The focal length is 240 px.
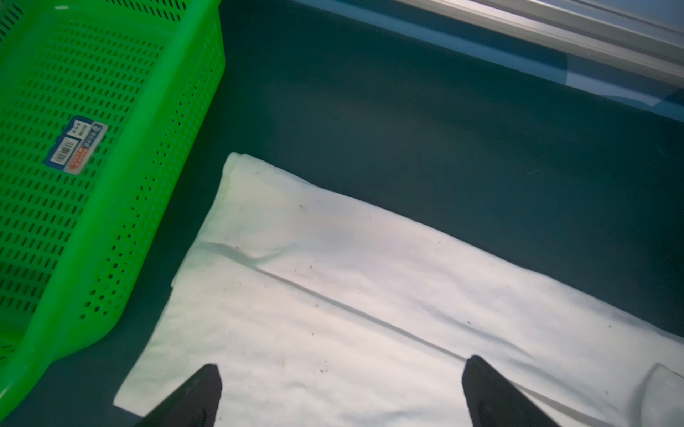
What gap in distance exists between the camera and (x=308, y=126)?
0.26m

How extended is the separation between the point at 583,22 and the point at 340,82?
0.25 m

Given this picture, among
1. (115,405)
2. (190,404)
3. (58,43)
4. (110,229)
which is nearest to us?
(190,404)

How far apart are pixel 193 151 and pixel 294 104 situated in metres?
0.12

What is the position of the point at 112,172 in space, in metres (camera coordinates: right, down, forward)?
(-0.131, -0.028, 0.139)

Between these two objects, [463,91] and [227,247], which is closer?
[227,247]

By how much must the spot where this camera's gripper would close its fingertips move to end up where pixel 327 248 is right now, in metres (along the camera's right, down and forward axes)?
(-0.007, -0.028, 0.136)

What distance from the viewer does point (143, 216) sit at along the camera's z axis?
0.19 metres

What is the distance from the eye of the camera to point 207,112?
256 millimetres

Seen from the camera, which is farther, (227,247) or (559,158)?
(559,158)

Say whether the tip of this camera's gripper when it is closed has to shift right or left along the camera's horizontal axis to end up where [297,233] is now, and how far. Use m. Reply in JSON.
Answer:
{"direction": "left", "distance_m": 0.037}

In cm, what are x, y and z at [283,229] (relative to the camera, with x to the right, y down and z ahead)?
(-5.2, 0.6, 23.1)

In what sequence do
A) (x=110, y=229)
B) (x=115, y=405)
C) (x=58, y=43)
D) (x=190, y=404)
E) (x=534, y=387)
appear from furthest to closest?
(x=58, y=43), (x=534, y=387), (x=115, y=405), (x=110, y=229), (x=190, y=404)

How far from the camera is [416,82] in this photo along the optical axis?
11.53 inches

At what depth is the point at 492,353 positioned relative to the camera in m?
0.22

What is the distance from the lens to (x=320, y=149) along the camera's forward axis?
0.26 meters

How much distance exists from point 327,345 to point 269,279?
0.07 m

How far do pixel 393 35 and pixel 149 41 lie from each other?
0.29m

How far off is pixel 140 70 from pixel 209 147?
0.12 metres

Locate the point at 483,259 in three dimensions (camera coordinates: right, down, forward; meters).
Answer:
(0.151, 0.034, 0.243)

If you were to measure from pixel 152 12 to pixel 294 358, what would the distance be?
1.198 ft

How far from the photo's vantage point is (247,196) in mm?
235

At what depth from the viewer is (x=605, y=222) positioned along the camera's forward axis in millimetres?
270

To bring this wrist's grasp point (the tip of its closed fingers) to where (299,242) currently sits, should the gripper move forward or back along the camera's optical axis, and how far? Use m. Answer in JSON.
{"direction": "forward", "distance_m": 0.135}

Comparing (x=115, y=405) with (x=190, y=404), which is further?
(x=115, y=405)

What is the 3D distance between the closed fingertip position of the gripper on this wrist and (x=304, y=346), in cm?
12.8

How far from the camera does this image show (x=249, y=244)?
0.735 feet
